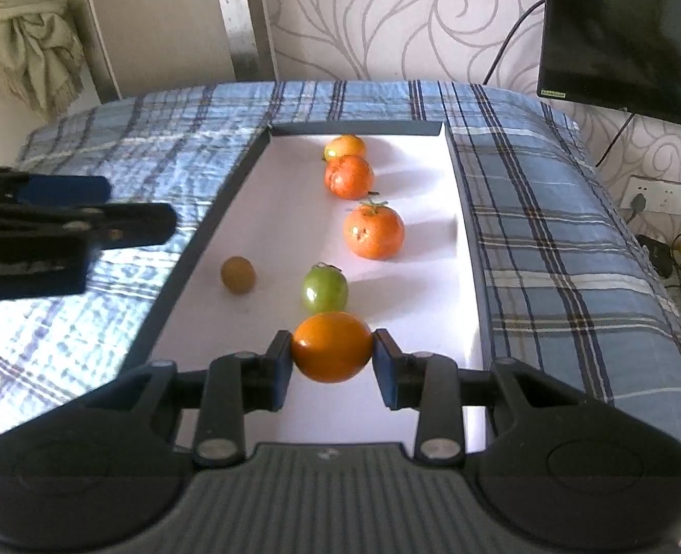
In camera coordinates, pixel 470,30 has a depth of 498 millimeters.
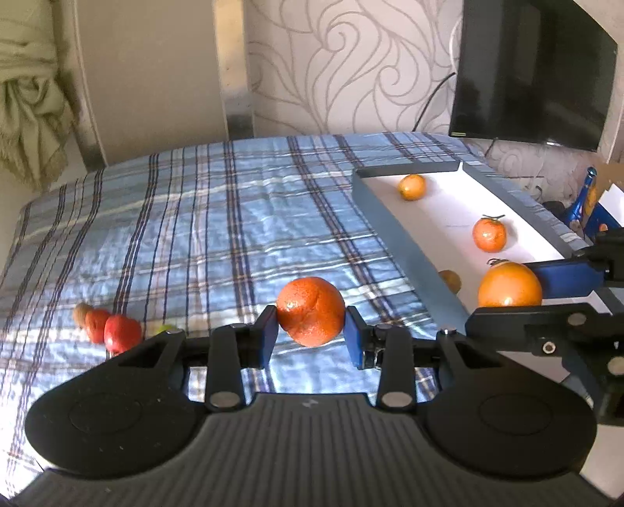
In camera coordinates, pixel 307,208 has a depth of 342 millimeters.
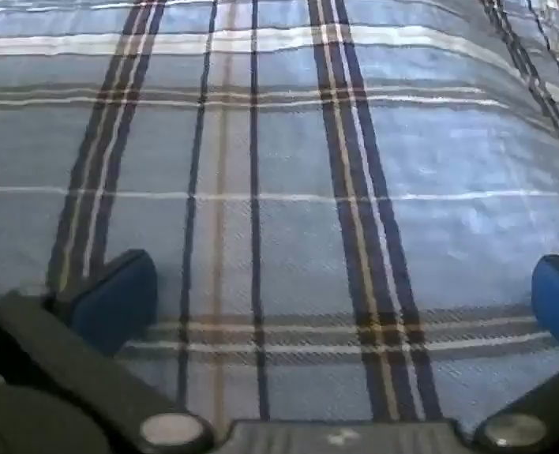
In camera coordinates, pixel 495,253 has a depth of 164 millimeters.
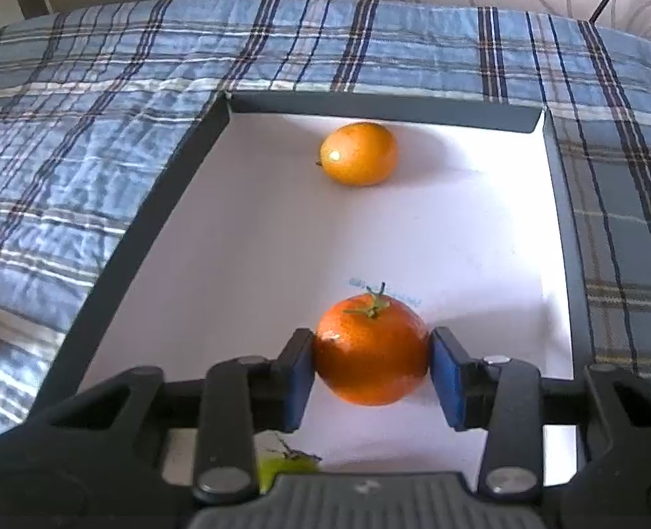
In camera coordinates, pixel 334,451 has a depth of 162 millimeters.
